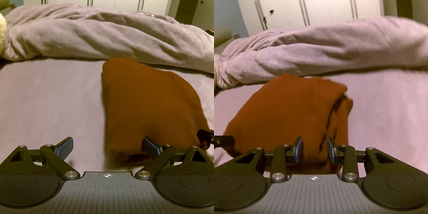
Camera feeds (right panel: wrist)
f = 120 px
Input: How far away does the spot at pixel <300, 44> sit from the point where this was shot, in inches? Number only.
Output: 15.3
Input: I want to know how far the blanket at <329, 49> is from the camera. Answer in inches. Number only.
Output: 13.8
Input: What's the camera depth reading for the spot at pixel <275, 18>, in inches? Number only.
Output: 65.2
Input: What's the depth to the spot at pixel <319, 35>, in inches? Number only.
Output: 14.2
